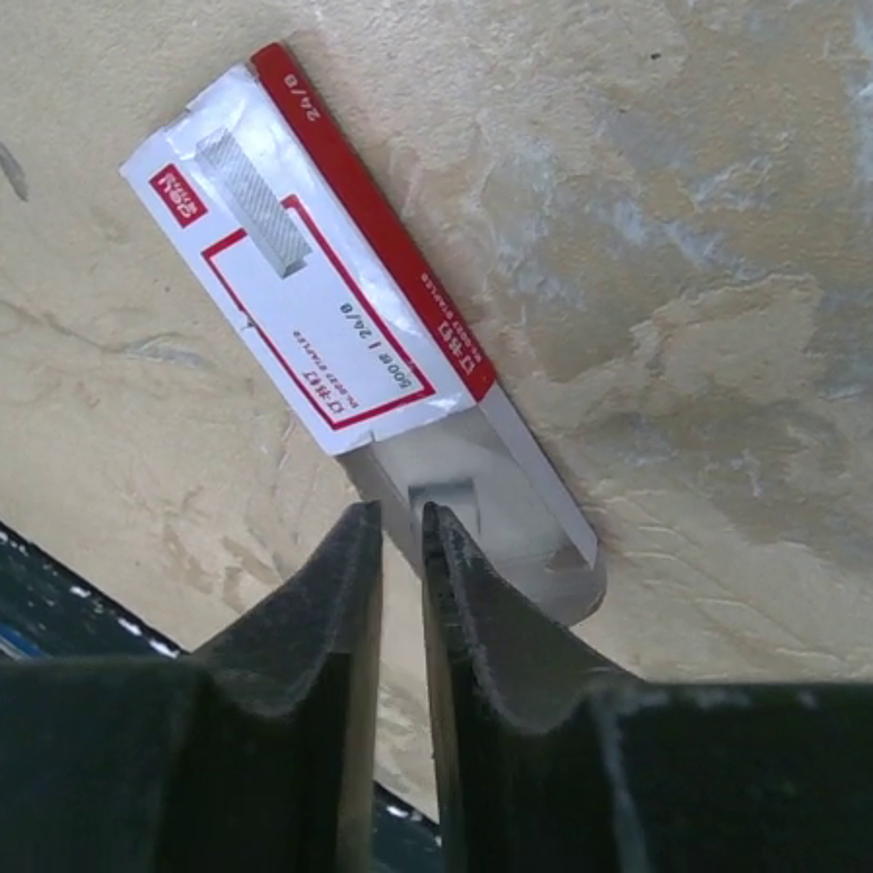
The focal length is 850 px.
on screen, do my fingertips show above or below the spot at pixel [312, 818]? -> Above
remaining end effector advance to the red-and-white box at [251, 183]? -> 40 mm
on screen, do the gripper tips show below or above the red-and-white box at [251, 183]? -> Below
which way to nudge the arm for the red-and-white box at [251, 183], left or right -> Left
